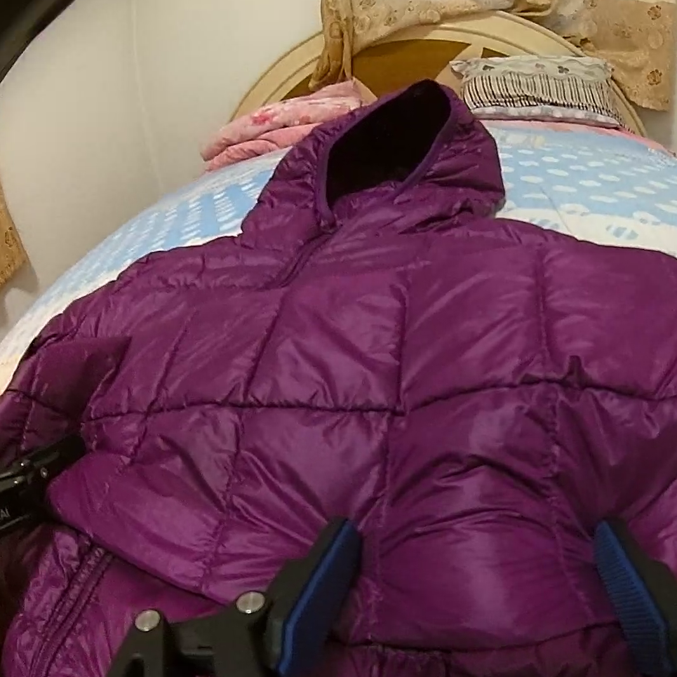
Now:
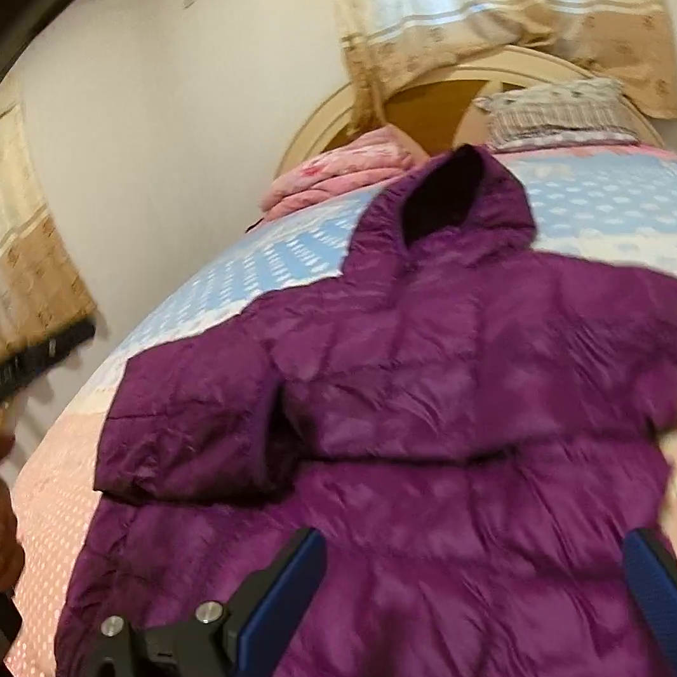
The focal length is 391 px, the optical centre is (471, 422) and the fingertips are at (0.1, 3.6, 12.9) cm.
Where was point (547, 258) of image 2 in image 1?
[520, 229]
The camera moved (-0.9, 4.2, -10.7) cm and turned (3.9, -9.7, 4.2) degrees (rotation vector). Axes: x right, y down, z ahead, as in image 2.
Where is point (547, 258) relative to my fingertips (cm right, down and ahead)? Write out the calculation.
Same point in image 1: (520, 229)
Lens distortion: too large to triangulate
Estimated depth: about 31.6 cm
Right of the camera: about 6.7 cm
Down from the camera: about -14.4 cm
From the fingertips = (right, down, depth) - fingertips = (6.7, -14.4, 31.6) - (0.1, 3.6, 12.9) = (6.6, -18.0, 18.7) cm
Would the fingertips close on that exact spot? no
